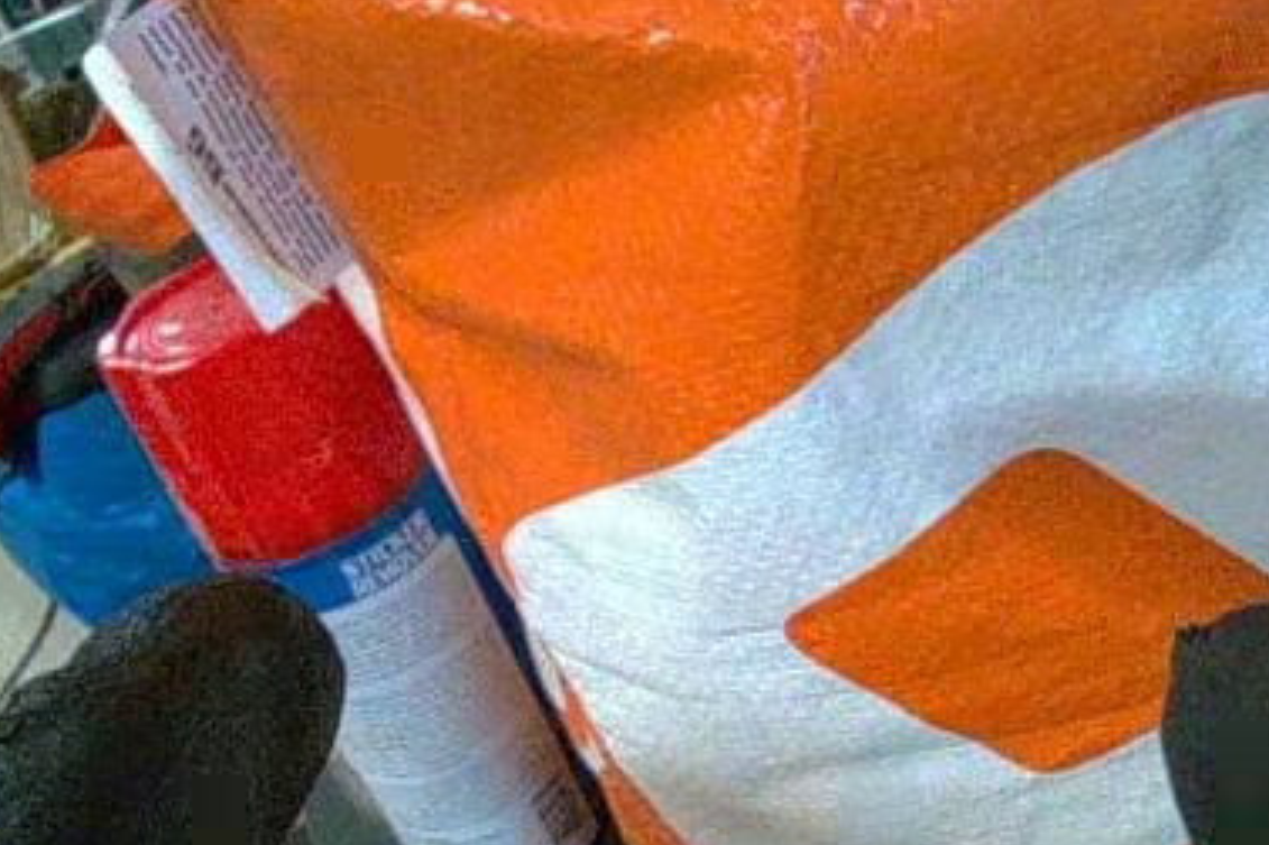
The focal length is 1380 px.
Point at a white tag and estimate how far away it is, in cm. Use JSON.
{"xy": [169, 79], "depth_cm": 17.1}
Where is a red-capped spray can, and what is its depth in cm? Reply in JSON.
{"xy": [281, 442], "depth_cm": 25.5}
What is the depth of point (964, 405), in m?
0.177
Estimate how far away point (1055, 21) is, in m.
0.151
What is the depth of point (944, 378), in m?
0.175
